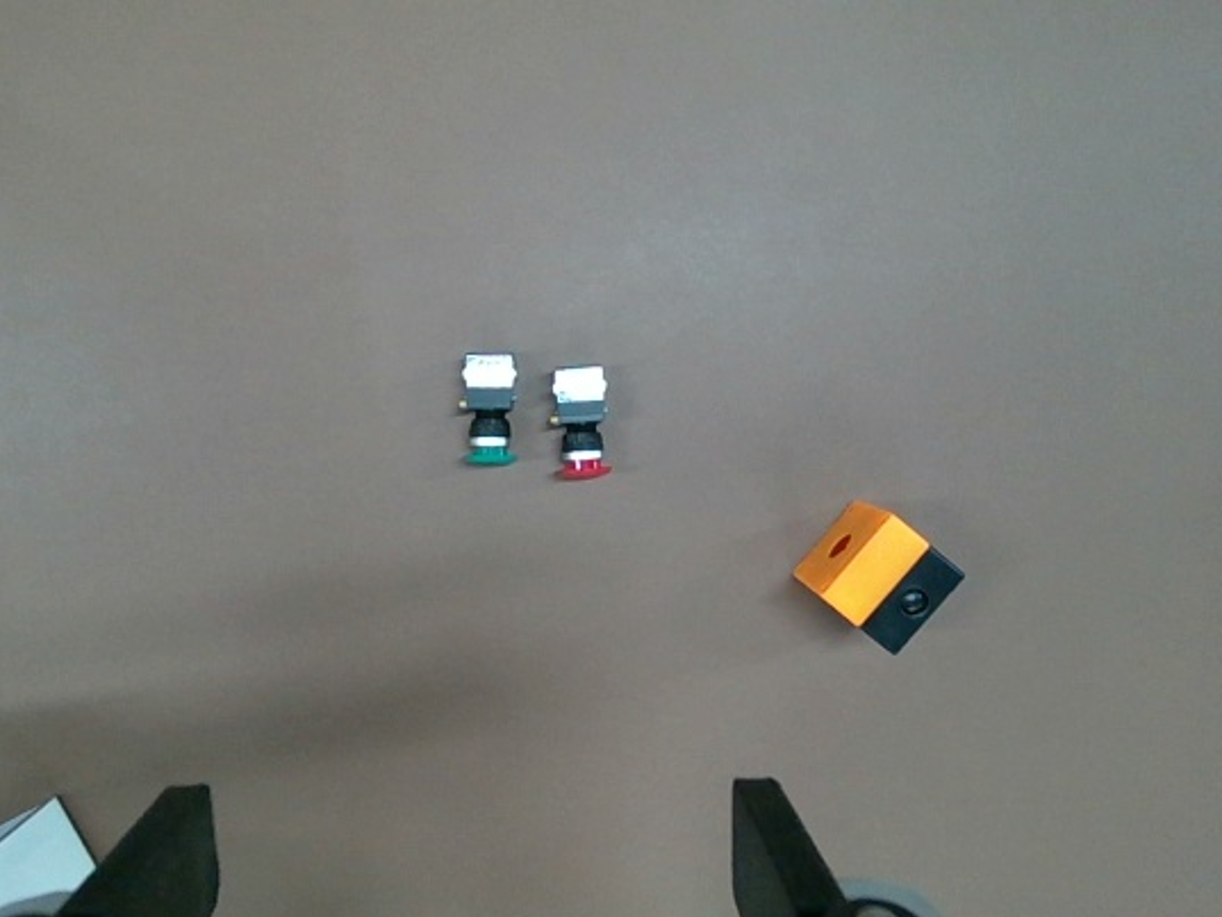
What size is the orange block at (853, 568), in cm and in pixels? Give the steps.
Physical size ≈ 7.1 cm
Edges: (825, 600), (897, 518)
Size in the image = sqrt((897 - 825)^2 + (600 - 518)^2) = 109 px
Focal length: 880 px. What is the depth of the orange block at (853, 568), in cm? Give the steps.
Distance = focal length * physical size / size in the image = 880 * 7.1 / 109 = 57.3 cm
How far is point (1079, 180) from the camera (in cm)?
61.4
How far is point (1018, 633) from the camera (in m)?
0.652
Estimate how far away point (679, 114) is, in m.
0.616
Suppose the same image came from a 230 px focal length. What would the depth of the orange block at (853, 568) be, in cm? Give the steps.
Distance = focal length * physical size / size in the image = 230 * 7.1 / 109 = 15.0 cm
